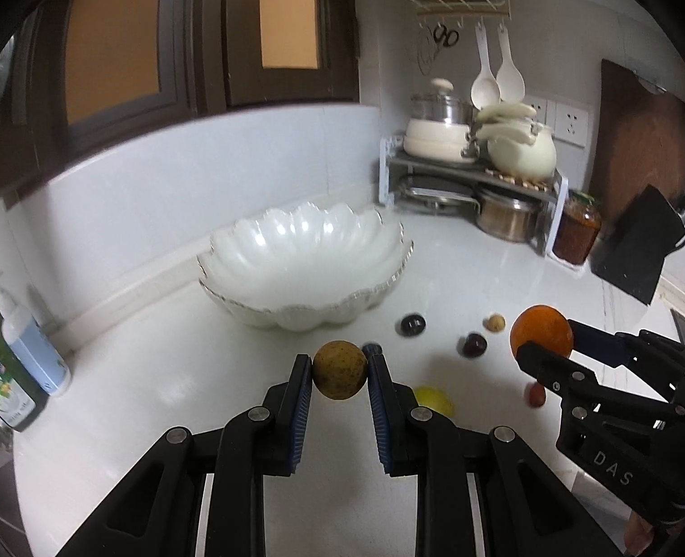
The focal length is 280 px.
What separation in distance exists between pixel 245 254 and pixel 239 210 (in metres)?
0.09

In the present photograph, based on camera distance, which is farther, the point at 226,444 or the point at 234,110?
the point at 234,110

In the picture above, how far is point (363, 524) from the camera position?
143 millimetres

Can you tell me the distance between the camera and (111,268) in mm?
311

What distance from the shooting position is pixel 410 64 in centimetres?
56.6

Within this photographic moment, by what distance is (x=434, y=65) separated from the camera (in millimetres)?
489

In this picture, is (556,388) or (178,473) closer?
(178,473)

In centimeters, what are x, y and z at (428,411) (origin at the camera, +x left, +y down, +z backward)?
(-2.6, 4.0, -7.4)

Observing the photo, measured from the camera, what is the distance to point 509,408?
0.703ft

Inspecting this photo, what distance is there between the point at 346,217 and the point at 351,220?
0.01m

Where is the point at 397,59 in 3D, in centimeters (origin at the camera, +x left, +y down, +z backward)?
(-14.2, -56.7, -53.7)

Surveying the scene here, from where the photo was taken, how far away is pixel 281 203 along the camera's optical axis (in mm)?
511

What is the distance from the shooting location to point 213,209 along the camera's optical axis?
1.356 feet

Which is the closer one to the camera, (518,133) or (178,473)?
(178,473)

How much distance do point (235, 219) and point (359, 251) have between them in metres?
0.22

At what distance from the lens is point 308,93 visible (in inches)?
19.99

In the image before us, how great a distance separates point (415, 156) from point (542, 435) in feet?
1.80
